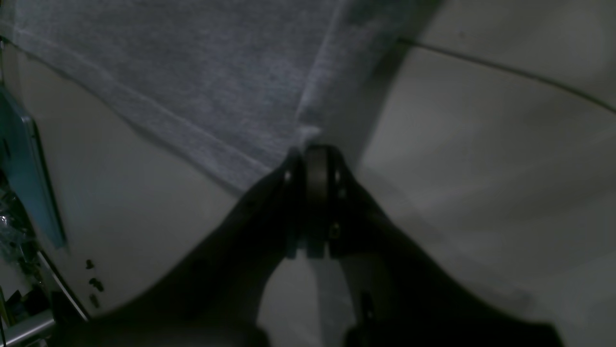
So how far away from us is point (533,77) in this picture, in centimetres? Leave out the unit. 6.9
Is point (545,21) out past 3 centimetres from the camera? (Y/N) Y.
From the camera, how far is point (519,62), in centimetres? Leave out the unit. 6.9
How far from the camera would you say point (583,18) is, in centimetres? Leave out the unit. 6.0
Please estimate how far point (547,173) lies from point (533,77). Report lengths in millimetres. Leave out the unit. 28
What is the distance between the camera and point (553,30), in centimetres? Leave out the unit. 6.4
